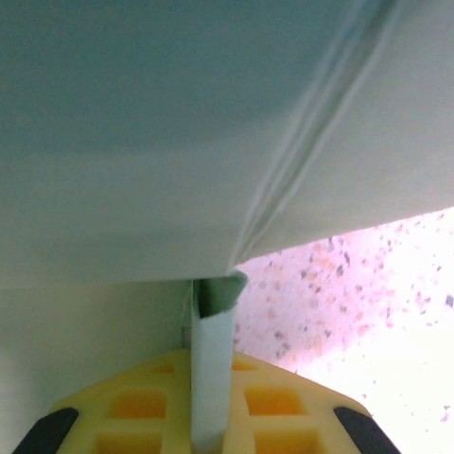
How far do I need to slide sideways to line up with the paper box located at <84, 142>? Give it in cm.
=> Just about 2.5 cm left.
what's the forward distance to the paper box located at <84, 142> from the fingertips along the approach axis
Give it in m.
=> Estimated 0.009 m.
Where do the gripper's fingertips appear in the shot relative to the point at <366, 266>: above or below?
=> The gripper's fingertips appear below the point at <366, 266> in the shot.
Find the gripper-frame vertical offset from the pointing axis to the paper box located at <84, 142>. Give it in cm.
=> The gripper should go 5.5 cm up.
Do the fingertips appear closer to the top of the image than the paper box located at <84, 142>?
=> No.
